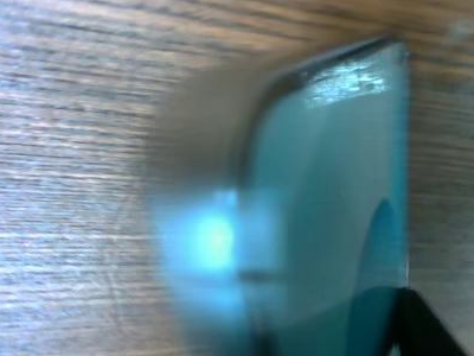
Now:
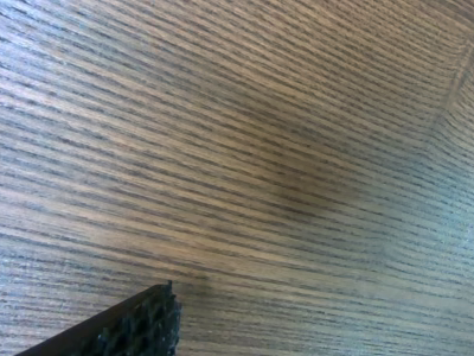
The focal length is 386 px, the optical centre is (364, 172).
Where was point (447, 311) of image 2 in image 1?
out of view
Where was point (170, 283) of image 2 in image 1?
moved
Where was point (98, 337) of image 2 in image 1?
on the gripper
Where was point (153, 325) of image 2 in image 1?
on the gripper
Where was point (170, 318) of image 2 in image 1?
on the gripper
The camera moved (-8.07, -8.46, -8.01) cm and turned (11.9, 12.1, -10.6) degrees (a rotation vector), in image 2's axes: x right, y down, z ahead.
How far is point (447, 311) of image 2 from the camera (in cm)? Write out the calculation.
In image 1: out of view, so can't triangulate
Depth by eye ≈ 15.0 cm
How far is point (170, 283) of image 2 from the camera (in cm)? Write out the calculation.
In image 1: it moved, so can't triangulate
Depth by eye ≈ 10.8 cm
